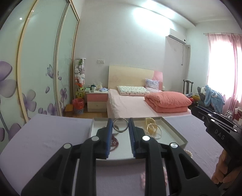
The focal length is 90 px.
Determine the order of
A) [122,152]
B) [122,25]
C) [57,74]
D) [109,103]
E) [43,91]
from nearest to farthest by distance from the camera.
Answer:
[122,152]
[43,91]
[57,74]
[109,103]
[122,25]

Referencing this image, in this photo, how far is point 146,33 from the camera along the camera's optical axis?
6.483 ft

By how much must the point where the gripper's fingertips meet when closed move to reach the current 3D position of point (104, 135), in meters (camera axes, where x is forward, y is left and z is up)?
(-0.048, 0.015, 0.000)

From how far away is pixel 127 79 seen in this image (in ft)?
7.207

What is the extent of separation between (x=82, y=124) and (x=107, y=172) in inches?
9.35

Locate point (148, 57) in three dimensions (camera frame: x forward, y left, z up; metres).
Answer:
(2.200, -0.735, 1.074)

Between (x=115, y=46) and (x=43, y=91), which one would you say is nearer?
(x=43, y=91)

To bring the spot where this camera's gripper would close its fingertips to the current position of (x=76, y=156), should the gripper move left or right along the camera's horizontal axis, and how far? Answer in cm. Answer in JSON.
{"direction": "left", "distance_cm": 3.5}

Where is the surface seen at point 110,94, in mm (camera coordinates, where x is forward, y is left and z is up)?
(1851, 202, 83)

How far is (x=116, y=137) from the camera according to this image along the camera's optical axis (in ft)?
1.012

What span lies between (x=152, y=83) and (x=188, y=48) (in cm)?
211.3

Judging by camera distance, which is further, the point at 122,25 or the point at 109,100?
the point at 122,25

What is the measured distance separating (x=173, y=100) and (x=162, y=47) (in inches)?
72.21

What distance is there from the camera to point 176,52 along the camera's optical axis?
7.545ft

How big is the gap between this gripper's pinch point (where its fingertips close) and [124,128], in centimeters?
24.7

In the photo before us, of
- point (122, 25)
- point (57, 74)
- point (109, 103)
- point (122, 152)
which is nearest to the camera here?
point (122, 152)

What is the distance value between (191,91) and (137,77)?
181.0 cm

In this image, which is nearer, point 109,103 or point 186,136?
point 186,136

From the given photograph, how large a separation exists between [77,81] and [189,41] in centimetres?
375.4

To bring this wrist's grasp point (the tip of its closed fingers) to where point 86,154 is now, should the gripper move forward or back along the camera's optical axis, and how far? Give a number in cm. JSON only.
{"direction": "back", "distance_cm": 7.7}

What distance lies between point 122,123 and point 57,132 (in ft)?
0.900

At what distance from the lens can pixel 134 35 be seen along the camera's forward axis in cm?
194.7

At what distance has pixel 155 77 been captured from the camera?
2320 mm

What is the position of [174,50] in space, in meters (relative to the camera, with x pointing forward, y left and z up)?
(2.265, -1.673, 1.487)

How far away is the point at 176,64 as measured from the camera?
2.423 m

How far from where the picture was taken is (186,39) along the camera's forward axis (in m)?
2.199

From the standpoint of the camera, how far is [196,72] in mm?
2133
